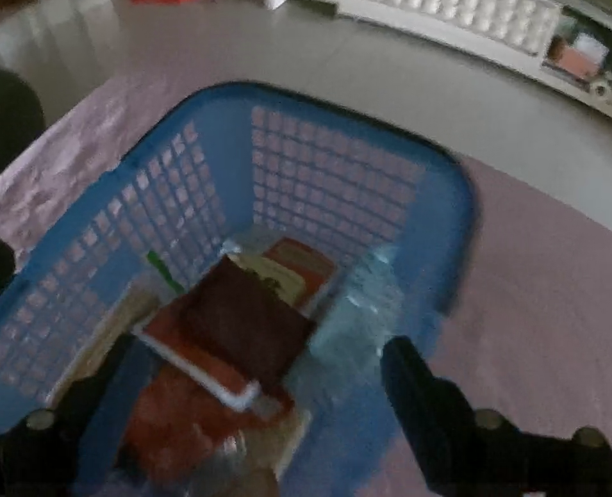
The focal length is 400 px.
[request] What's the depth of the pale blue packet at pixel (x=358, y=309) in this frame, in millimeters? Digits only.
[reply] 192
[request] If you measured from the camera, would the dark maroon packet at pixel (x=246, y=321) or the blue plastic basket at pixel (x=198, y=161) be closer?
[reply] dark maroon packet
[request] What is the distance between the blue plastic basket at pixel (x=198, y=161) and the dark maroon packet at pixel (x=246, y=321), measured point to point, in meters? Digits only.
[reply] 0.110
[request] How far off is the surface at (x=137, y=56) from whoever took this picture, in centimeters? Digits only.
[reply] 126.3
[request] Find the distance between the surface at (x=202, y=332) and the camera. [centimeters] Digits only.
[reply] 20.6
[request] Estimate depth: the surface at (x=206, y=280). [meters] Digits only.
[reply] 0.221
